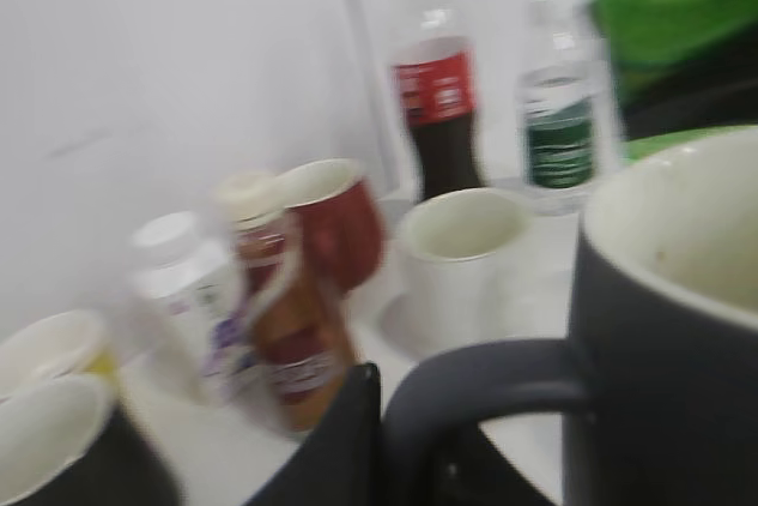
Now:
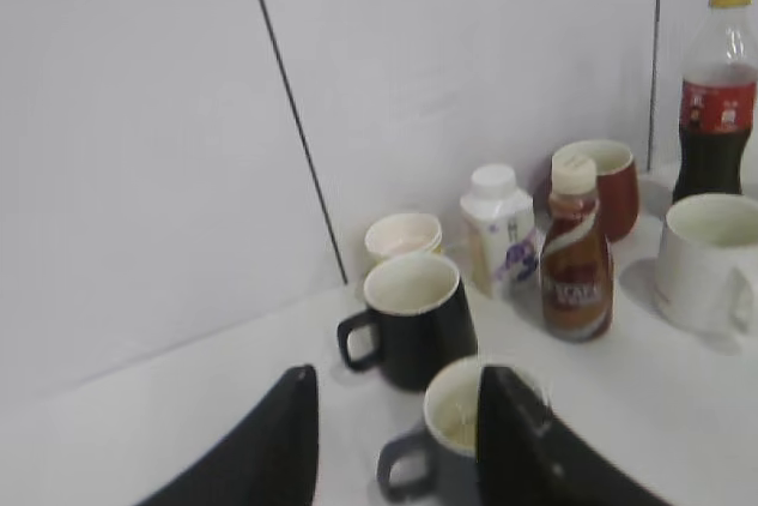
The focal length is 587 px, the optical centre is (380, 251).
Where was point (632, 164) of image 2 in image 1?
[362, 183]
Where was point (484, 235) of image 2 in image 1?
[168, 319]
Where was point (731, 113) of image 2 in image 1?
[446, 93]
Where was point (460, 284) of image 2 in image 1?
[118, 413]
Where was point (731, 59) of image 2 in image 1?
[432, 30]
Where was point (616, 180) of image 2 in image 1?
[342, 206]
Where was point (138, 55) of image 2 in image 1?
out of view
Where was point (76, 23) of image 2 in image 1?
out of view
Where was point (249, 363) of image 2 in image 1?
out of view
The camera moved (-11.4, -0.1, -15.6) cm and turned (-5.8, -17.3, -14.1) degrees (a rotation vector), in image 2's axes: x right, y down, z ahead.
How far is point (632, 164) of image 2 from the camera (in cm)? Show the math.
Same point in image 1: (362, 183)
Lens distortion: small
Corrected for the turn = (362, 183) rotated by (5.8, 17.3, 14.1) degrees = (569, 138)
Shift in x = 569 − 632 = -63 px
Pixels from centre = 569 − 380 = 189 px
Depth = (focal length × move right − pixels from centre × move ahead) / shift = (587 × (-11.4) − 189 × (-15.6)) / (-63) = (-6691.8 − (-2948.4)) / (-63) = -3743.4 / (-63) = 59.4 cm
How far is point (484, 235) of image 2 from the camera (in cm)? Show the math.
Same point in image 1: (168, 319)
Lens distortion: small
Corrected for the turn = (168, 319) rotated by (5.8, 17.3, 14.1) degrees = (350, 228)
Shift in x = 350 − 484 = -134 px
Pixels from centre = 350 − 380 = -30 px
Depth = (focal length × move right − pixels from centre × move ahead) / shift = (587 × (-11.4) − (-30) × (-15.6)) / (-134) = (-6691.8 − 468) / (-134) = -7159.8 / (-134) = 53.4 cm
